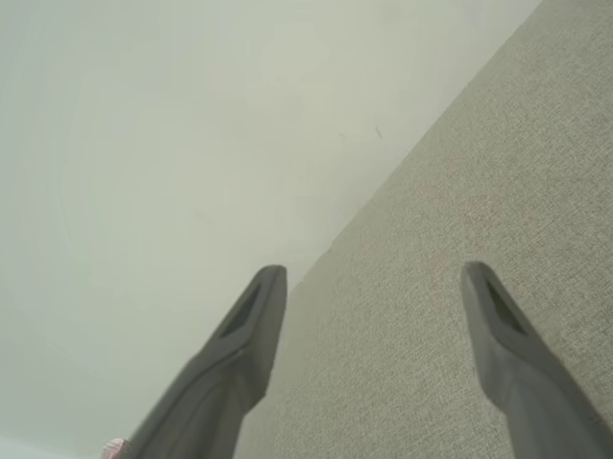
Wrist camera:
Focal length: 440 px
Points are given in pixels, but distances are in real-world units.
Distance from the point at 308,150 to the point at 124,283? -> approx 42.0 centimeters
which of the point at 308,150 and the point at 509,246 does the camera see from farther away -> Probably the point at 308,150.
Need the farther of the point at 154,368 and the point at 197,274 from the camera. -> The point at 154,368, I'd say.
